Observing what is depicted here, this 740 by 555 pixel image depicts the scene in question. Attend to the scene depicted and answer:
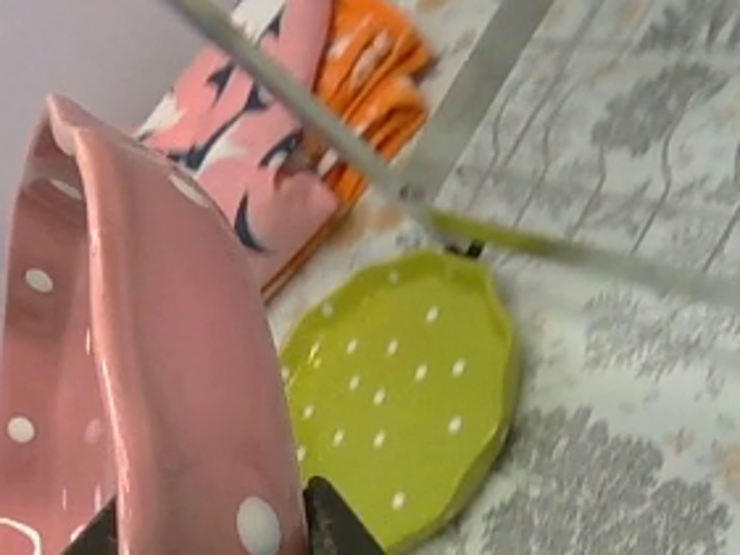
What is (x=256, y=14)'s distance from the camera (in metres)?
0.803

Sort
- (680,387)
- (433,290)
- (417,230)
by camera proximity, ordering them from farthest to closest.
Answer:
(417,230) → (433,290) → (680,387)

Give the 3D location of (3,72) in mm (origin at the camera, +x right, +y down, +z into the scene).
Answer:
(-306, -172, 849)

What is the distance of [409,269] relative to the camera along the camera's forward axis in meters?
0.619

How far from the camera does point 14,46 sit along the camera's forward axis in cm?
85.7

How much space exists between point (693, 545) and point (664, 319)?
11.4 centimetres

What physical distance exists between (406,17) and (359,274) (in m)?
0.252

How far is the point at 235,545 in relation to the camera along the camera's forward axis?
0.106 meters

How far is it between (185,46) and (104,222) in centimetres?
88.3

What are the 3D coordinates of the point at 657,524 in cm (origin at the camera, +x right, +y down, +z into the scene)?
(12.0, 10.5, 44.8)

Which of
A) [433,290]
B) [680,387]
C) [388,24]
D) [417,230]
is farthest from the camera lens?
[388,24]

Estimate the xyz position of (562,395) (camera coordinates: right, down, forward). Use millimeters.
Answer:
(92, 59, 518)

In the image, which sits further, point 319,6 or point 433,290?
point 319,6

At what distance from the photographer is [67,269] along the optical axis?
22.7 cm

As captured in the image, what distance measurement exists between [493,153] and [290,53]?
18.4cm

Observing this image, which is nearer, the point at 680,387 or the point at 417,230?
the point at 680,387

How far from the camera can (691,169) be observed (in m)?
0.542

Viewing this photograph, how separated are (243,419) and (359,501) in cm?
45.3

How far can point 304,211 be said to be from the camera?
0.689 m

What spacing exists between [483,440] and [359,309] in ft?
0.526

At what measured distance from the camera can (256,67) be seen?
20.10 inches

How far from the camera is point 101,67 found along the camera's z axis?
0.913 m

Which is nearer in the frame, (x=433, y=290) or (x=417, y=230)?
(x=433, y=290)
